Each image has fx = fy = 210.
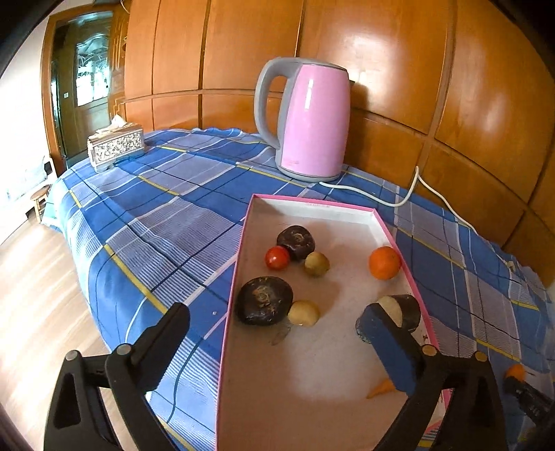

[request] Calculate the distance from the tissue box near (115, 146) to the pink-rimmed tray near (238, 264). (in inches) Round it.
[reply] 21
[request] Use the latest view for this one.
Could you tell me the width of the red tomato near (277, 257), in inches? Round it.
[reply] 1
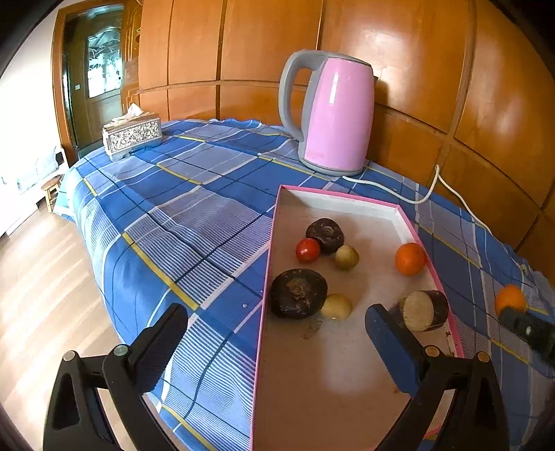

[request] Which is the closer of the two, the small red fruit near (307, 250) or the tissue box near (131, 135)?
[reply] small red fruit
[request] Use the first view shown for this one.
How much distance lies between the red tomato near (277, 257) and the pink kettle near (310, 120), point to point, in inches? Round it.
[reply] 11
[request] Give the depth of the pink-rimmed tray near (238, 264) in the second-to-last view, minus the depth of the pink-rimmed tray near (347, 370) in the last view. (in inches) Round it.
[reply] 2
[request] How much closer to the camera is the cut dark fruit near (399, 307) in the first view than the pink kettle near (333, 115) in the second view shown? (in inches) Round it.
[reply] 7
